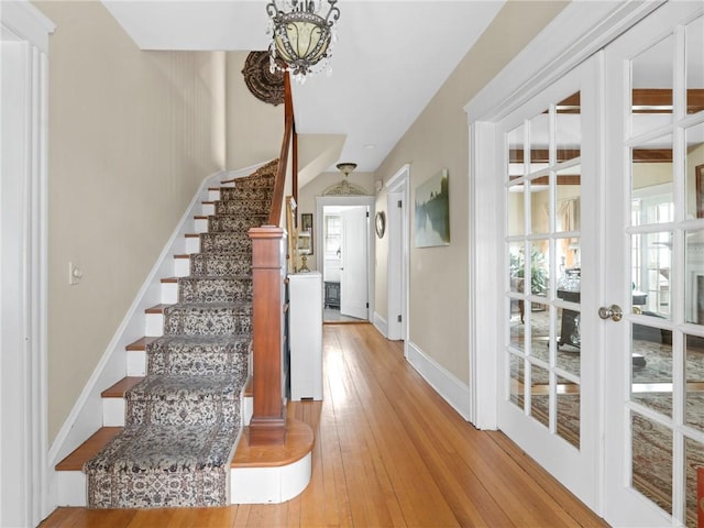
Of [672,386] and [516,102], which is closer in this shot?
[672,386]

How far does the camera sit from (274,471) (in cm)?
193

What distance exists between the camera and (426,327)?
4012 millimetres

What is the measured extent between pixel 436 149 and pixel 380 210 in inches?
109

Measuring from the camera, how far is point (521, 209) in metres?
2.42

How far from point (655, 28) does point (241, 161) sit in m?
4.78

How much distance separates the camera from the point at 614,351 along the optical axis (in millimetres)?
1723

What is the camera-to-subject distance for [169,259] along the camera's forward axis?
11.2ft

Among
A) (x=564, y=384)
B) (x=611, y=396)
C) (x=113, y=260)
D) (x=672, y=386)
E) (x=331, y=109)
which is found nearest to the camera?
(x=672, y=386)

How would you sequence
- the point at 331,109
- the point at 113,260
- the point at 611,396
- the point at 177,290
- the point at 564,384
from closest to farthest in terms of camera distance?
the point at 611,396 → the point at 564,384 → the point at 113,260 → the point at 177,290 → the point at 331,109

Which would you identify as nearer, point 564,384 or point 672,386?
point 672,386

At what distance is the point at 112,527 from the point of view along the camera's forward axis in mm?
1733

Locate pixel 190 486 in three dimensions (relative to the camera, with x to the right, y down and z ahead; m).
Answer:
(-0.73, 1.01, 1.88)

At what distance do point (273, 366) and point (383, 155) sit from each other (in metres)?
4.33

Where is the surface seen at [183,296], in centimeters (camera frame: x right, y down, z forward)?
(-130, 25, 320)

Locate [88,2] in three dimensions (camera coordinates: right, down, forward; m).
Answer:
(-1.38, -1.36, 2.17)

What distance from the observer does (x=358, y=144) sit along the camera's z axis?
17.3ft

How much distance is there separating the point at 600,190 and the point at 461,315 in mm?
1459

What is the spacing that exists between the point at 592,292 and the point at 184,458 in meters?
2.00

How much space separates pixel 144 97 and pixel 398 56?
180 cm

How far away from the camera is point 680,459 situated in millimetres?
1429

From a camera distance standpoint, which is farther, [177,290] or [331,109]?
[331,109]

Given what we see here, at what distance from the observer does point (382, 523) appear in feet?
5.79
